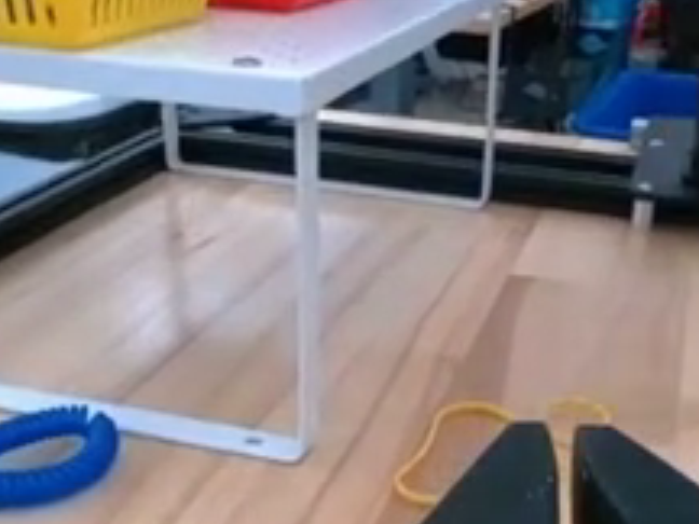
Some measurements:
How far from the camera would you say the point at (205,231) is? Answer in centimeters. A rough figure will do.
About 60 cm.
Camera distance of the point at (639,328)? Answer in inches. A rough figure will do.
Its depth is about 19 in.
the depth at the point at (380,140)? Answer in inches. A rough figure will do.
The point at (380,140) sits about 28 in away.
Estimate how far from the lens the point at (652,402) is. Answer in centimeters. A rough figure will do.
Depth: 42 cm.
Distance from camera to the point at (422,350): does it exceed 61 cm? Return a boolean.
false
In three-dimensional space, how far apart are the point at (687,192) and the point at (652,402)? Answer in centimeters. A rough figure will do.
Around 23 cm, point to point.
